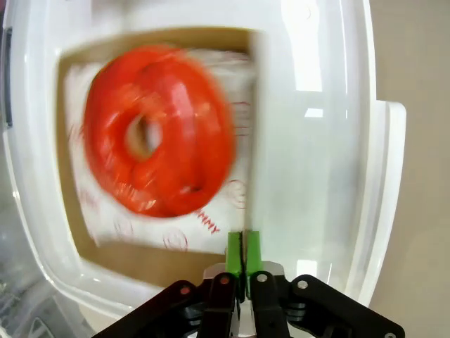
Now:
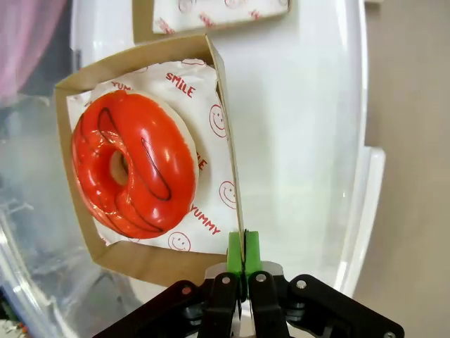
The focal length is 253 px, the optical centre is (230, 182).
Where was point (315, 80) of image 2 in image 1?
[298, 22]
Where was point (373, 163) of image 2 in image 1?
[392, 121]
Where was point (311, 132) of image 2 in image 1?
[297, 89]
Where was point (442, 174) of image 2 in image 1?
out of view
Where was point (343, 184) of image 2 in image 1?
[345, 160]
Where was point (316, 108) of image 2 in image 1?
[301, 57]
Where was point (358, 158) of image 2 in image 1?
[370, 116]
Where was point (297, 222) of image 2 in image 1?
[283, 220]
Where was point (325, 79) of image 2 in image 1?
[311, 21]
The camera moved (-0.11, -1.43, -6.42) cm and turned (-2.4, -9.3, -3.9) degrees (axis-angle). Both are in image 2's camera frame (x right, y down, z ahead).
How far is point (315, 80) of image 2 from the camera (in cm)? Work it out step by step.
Same point in image 1: (298, 22)
Lens distortion: too large to triangulate
Depth by eye ~ 16.9 cm
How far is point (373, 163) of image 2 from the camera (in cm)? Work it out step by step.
Same point in image 1: (392, 121)
Lens distortion: too large to triangulate
Depth by eye ~ 14.9 cm
